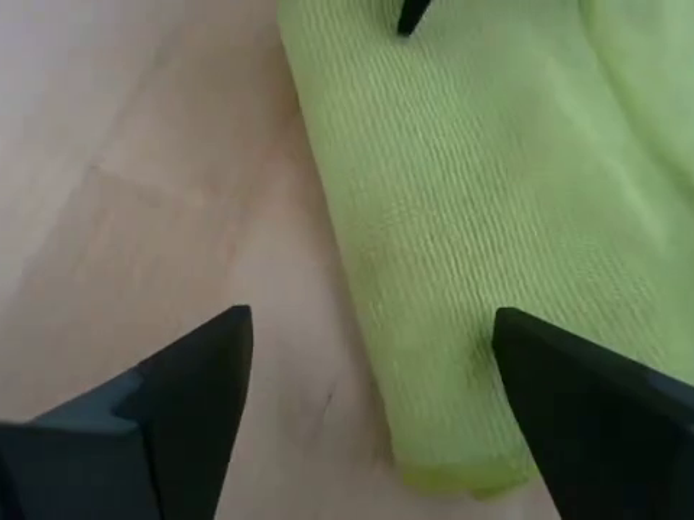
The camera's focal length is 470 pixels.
From this vantage point, how far off is the spot at (x=607, y=444)? In m, please. 0.068 metres
From this vantage point, how far off is the spot at (x=613, y=386)? In m, please. 0.072 metres
From this vantage point, how far off is the spot at (x=60, y=327)? In m, please. 0.113 metres
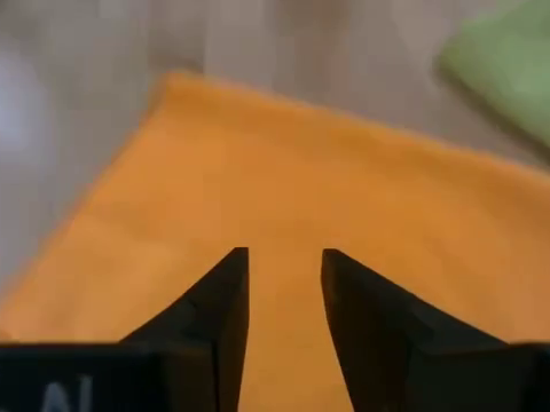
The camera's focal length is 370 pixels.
From this vantage point, how far off is the spot at (x=193, y=150)? In m, please. 0.222 metres
From this vantage point, how far off is the spot at (x=330, y=311)? In m, please. 0.099 metres
From this vantage point, how far off is the spot at (x=77, y=334)? In m, please. 0.173 metres
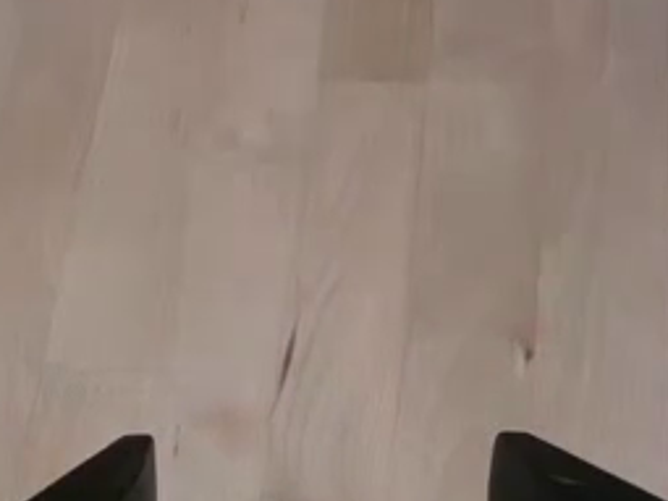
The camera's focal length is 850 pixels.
From this vantage point, how far off is the spot at (x=519, y=305)? In m, please. 0.327 metres
From this vantage point, how far off is the spot at (x=242, y=323)? In m, please. 0.330 metres
From this vantage point, how far off is the spot at (x=423, y=135)? In m, please. 0.359 metres
